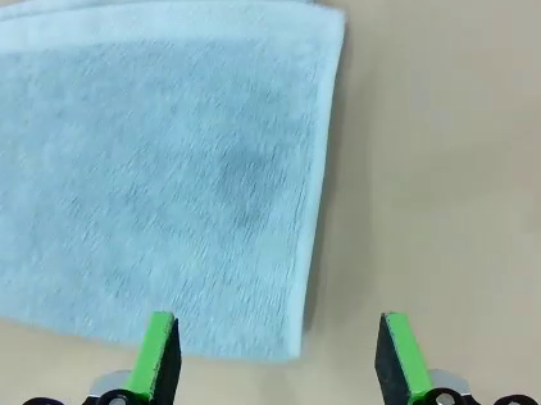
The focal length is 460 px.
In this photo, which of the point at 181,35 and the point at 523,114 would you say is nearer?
the point at 523,114

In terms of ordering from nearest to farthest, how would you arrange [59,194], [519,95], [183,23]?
[519,95], [183,23], [59,194]

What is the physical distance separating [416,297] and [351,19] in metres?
0.13

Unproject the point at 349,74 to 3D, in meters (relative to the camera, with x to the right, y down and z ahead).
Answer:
(0.034, -0.055, 0.195)

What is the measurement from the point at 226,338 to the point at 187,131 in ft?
0.34

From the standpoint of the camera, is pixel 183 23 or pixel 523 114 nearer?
pixel 523 114

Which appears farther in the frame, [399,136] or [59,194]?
[59,194]

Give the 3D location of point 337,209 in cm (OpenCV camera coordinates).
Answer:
(3.0, 0.3, 20.6)

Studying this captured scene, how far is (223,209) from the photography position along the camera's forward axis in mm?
216

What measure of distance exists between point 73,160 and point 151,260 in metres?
0.07

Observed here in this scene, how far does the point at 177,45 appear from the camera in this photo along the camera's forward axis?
0.20 metres

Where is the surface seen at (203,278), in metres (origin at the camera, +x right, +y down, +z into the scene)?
(-0.033, 0.037, 0.224)

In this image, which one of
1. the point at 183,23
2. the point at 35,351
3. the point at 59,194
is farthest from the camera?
the point at 35,351

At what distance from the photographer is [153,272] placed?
0.23m

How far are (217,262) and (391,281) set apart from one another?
8.3 cm

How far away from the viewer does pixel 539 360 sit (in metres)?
0.20

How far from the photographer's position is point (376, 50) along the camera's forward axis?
19.0 cm

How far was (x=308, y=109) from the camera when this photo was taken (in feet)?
0.65

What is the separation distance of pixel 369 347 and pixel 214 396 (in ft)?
0.29

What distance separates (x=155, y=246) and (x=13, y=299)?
4.39 inches

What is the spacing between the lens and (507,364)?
204mm

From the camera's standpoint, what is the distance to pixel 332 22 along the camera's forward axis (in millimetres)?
188

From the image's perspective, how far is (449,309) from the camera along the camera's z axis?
0.20 metres
